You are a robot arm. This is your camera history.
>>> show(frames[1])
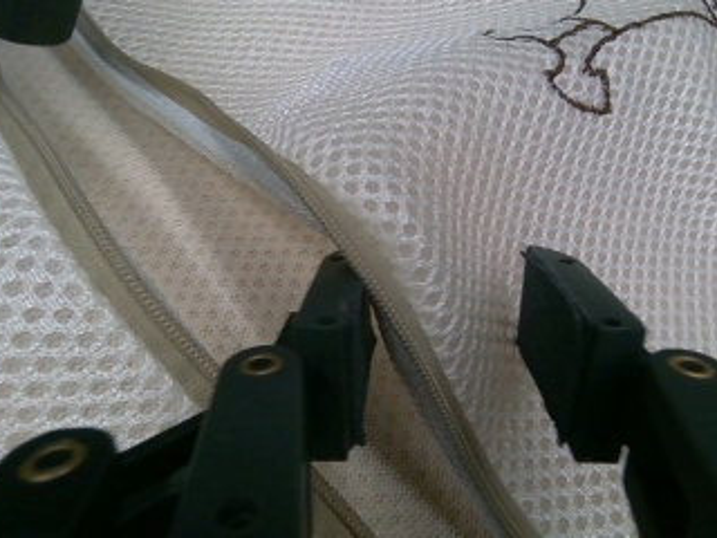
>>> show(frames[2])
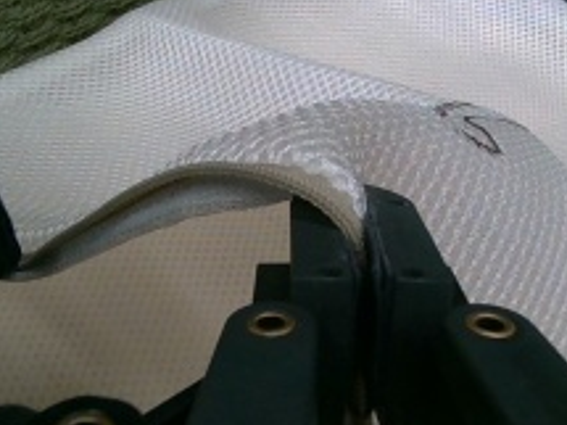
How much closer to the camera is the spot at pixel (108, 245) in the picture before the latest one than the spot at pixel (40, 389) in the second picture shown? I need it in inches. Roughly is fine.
4 inches
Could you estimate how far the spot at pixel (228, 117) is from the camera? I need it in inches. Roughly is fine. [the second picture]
11 inches
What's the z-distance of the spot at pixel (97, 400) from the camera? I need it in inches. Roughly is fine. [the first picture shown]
4 inches
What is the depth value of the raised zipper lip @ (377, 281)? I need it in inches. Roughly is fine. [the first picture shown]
3 inches
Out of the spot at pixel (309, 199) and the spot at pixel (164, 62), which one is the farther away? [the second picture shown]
The spot at pixel (164, 62)
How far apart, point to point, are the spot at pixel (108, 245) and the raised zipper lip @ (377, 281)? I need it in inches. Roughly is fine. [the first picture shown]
2 inches
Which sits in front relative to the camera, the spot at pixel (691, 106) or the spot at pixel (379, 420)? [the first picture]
The spot at pixel (379, 420)
